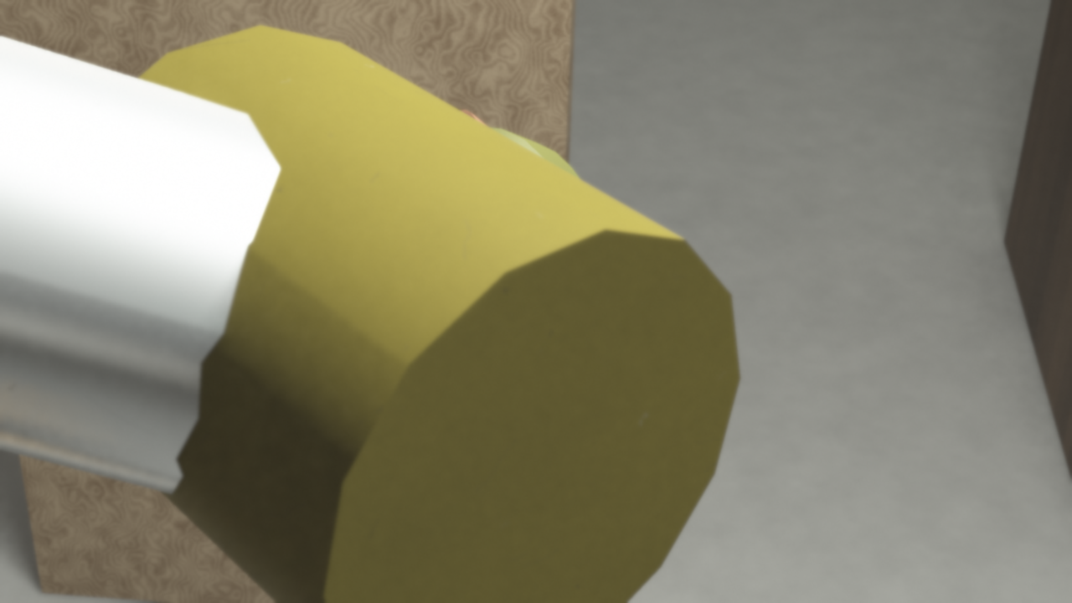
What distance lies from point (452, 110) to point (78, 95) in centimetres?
5.3

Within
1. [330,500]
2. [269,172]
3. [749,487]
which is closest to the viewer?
[330,500]

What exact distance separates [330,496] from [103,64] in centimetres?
145.3

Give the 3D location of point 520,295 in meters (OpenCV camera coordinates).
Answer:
(-0.002, -0.001, 0.205)

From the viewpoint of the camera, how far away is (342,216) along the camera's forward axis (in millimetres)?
216

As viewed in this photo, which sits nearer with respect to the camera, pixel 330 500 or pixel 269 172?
pixel 330 500

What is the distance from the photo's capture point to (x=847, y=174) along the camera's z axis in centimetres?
281.8

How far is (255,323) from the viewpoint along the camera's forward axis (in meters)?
0.21

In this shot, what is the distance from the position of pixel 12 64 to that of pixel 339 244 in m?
0.05

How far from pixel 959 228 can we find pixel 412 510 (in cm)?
256.3

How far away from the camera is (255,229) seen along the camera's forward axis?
0.22 m

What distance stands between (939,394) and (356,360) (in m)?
2.18

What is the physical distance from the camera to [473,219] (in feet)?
0.69

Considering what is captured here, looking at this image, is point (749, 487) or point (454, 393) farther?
point (749, 487)

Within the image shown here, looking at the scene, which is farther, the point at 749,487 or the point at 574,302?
the point at 749,487

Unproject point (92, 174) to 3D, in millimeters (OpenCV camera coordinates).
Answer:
(-54, -16, 216)

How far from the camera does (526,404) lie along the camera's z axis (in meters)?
0.21

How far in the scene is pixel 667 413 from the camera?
235 millimetres

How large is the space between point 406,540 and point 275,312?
32 mm

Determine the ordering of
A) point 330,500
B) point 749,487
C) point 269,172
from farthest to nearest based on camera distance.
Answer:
point 749,487 → point 269,172 → point 330,500

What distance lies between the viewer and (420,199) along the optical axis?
215 millimetres

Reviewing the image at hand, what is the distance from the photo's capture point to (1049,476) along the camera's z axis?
7.119ft

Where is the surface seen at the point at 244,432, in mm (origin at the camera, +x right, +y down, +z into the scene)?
(-35, 16, 213)
